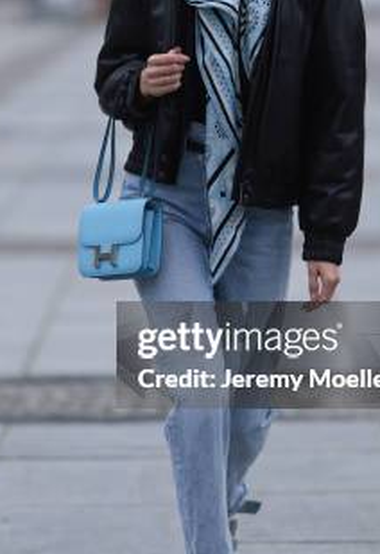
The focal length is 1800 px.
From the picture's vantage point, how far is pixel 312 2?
4309 millimetres

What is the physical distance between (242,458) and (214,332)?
491mm

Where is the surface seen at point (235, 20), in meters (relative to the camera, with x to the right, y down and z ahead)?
(0.11, -0.61, 4.24)

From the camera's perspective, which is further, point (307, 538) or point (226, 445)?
point (307, 538)

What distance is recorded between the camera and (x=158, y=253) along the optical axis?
4.27m

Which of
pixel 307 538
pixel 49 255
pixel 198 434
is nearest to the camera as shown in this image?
pixel 198 434

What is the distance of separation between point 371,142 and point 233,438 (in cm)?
1363

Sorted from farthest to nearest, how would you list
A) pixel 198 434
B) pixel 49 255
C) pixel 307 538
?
pixel 49 255 → pixel 307 538 → pixel 198 434

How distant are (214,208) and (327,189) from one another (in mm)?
279

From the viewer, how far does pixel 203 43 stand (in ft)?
14.0

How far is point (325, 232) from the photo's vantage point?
14.2 ft

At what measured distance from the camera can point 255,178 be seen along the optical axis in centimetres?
429

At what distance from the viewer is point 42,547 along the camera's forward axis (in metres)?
5.34

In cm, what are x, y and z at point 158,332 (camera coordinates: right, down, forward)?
(-8, 13, 433)

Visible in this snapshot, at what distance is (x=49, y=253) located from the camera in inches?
440

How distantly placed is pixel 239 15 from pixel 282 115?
0.26 meters

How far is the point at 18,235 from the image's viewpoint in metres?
11.9

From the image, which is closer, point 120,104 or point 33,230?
point 120,104

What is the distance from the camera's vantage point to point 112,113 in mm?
4367

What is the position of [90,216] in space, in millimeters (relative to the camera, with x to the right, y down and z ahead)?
(-237, -145, 4280)

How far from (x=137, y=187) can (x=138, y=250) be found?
0.77ft

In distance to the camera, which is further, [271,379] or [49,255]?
[49,255]

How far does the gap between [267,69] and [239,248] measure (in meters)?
0.46
